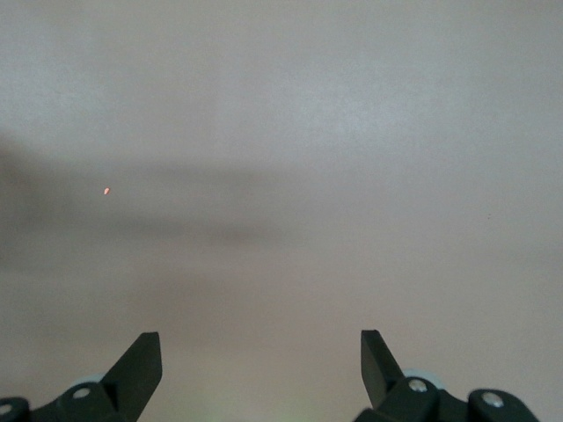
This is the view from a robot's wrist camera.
In the real scene, the point at <391, 17> and the point at <197, 98> are separated by 31.8 cm, point to point.
The point at <203, 69> and the point at <449, 249> are 49.7 cm apart.
The depth at the point at <203, 69> is 52.6 cm.
